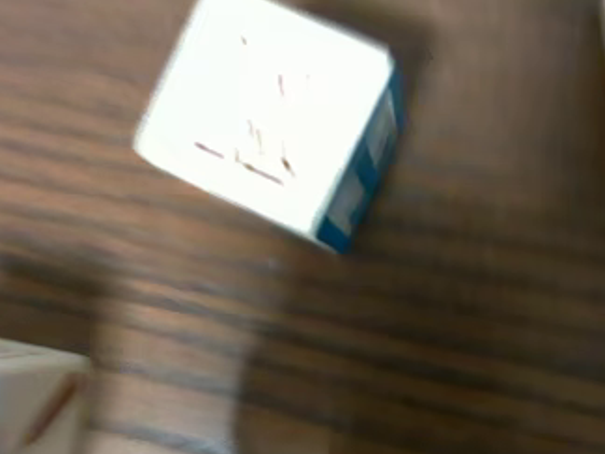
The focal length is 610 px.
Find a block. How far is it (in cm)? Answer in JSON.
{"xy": [273, 120], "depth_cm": 8.8}
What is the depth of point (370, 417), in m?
0.116
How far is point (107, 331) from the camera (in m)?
0.121
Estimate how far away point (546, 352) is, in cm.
11.4
